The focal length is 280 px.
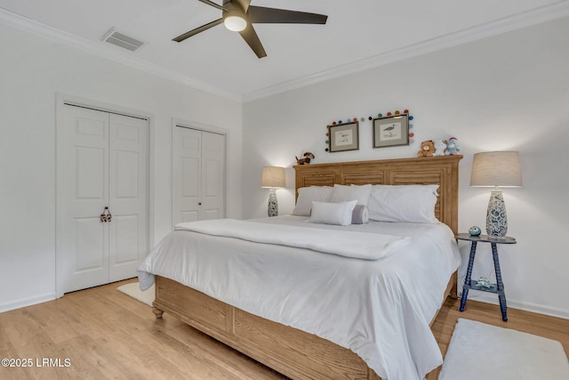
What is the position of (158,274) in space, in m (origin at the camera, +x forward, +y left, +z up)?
(2.20, 1.00, -0.67)

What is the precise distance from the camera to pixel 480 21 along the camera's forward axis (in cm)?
259

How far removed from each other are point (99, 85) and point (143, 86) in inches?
19.9

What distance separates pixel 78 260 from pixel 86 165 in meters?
1.03

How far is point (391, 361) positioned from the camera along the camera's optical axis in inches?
43.6

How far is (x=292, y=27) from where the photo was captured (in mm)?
2670

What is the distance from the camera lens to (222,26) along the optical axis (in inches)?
107

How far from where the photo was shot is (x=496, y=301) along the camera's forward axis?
104 inches

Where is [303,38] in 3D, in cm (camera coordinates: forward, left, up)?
(289, -20, 158)

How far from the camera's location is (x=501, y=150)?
8.53 feet

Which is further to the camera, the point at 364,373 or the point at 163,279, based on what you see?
the point at 163,279

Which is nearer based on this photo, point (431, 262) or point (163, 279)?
point (431, 262)

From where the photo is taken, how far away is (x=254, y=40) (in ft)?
7.50

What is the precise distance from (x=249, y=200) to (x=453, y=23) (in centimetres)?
348

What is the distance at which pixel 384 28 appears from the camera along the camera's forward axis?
2686 millimetres

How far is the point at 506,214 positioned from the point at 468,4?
185 centimetres

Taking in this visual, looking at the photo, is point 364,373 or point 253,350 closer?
point 364,373

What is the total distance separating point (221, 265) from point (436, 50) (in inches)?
120

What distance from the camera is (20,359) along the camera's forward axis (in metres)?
1.76

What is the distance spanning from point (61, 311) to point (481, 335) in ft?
11.3

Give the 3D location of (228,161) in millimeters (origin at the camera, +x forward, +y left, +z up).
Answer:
(4543, 910, 466)

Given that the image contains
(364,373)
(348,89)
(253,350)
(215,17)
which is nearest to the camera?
(364,373)

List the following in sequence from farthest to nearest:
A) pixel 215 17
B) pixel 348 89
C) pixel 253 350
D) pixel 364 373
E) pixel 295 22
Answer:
1. pixel 348 89
2. pixel 215 17
3. pixel 295 22
4. pixel 253 350
5. pixel 364 373
